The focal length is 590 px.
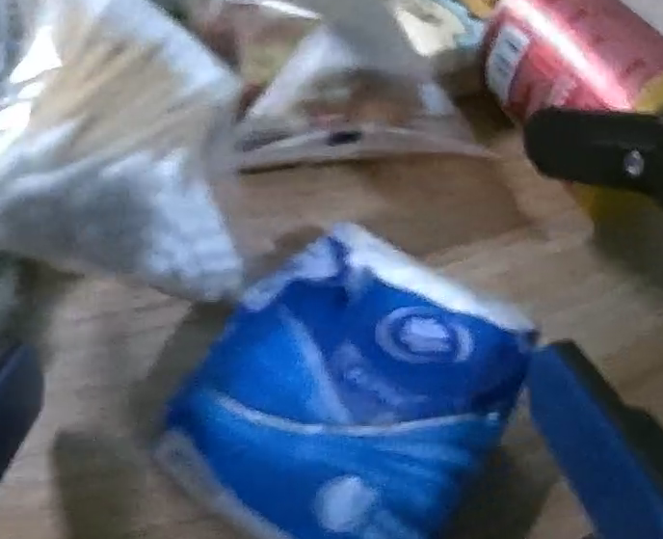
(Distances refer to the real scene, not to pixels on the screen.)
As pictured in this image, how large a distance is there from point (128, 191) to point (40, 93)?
2.7 cm

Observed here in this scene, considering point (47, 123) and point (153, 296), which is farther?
point (153, 296)

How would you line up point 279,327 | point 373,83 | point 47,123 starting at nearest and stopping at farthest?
point 47,123 < point 279,327 < point 373,83

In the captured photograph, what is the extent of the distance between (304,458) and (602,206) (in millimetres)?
118

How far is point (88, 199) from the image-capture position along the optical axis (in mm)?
97

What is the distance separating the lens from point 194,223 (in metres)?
0.12

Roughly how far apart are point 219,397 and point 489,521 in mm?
65

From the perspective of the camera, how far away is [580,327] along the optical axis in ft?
0.49

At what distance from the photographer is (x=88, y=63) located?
111 mm

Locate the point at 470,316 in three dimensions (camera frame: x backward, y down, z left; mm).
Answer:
(-130, 11, -31)

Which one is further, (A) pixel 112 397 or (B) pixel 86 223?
(A) pixel 112 397

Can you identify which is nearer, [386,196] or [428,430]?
[428,430]

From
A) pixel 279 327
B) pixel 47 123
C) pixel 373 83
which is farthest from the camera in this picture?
pixel 373 83

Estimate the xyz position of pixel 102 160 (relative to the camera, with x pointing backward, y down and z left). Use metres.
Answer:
(-0.100, -0.019, 0.041)

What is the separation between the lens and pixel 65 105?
0.333ft

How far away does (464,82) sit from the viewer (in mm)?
184

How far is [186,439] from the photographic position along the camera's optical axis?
10.4 centimetres

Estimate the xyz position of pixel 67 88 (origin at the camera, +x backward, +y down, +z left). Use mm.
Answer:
(-104, -35, 52)

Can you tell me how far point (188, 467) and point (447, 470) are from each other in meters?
0.05

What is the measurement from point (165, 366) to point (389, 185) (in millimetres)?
81

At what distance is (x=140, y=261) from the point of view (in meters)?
0.11

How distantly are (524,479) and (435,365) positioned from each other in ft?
0.12

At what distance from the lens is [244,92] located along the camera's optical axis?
0.458 ft
